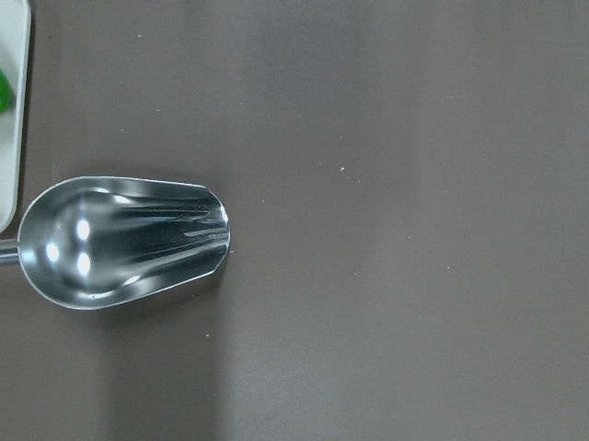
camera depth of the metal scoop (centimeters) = 33.0
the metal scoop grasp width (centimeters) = 9.7
